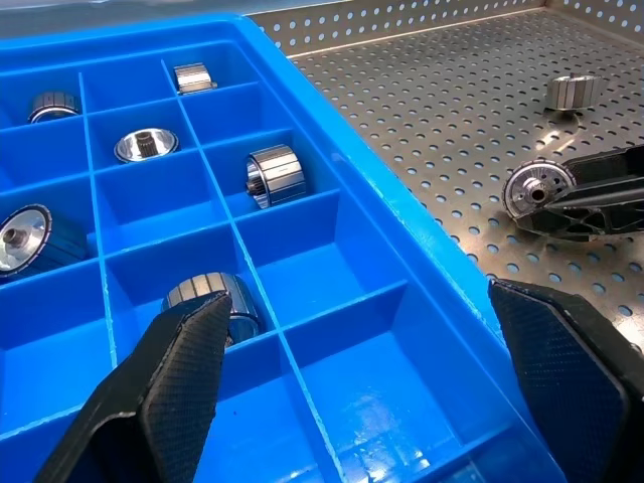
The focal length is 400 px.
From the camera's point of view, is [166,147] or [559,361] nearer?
[559,361]

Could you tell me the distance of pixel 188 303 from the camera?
0.09m

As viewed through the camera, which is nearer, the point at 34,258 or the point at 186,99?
the point at 34,258

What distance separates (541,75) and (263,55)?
306 millimetres

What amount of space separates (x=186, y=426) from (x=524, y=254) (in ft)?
0.67

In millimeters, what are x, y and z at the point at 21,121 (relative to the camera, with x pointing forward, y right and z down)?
(236, -180, -74)

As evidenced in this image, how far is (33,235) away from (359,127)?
237mm

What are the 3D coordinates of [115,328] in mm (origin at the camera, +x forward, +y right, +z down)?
(135, -70, 29)

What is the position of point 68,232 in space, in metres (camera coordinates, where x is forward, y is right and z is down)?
(0.175, -0.112, -0.005)

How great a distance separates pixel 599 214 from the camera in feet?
0.64

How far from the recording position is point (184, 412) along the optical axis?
0.235 ft

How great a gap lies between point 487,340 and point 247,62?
0.741ft

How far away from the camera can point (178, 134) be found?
23.4 centimetres

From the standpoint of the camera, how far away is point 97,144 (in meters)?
0.21

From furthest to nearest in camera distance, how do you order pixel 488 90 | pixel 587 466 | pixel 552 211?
pixel 488 90 > pixel 552 211 > pixel 587 466

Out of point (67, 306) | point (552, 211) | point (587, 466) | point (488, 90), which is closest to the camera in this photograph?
point (587, 466)

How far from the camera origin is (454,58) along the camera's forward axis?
1.380 ft

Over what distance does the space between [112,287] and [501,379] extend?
13.8 cm

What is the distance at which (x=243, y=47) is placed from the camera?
25.8 cm

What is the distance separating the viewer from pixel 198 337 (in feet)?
0.27

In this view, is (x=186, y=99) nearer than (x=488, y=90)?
Yes

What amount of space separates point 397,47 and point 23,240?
0.41 meters

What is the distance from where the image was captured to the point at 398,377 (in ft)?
0.52
